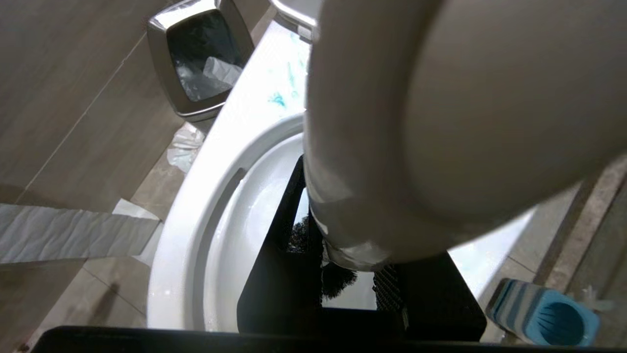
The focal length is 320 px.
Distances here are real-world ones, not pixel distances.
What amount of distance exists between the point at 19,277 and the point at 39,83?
47.3 cm

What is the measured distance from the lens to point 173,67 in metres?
0.575

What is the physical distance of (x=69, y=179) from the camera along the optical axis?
65.2 centimetres

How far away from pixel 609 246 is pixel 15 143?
118.0 centimetres

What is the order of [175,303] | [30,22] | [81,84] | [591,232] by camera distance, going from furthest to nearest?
[591,232], [81,84], [30,22], [175,303]

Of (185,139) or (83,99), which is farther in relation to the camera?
(185,139)

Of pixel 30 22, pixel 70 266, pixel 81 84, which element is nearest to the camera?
pixel 30 22

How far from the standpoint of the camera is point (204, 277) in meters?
0.424

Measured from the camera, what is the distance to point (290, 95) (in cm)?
41.1

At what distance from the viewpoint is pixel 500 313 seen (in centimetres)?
66.7

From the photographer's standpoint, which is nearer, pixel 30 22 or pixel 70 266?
pixel 30 22

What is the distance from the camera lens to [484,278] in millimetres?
353

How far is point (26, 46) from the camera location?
461 millimetres

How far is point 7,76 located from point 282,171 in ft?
1.399

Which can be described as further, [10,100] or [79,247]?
[79,247]

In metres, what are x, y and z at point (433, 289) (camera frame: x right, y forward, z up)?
(0.029, 0.078, -0.028)

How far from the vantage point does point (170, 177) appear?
869mm

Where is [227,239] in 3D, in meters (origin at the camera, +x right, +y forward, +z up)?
(-0.130, 0.459, -0.090)

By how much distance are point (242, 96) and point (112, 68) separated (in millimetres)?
360

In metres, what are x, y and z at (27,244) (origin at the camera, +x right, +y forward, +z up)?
(-0.481, 0.519, -0.114)

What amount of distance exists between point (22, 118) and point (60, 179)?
16.3cm

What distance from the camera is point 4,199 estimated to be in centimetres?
56.1

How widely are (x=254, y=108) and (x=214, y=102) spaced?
192mm
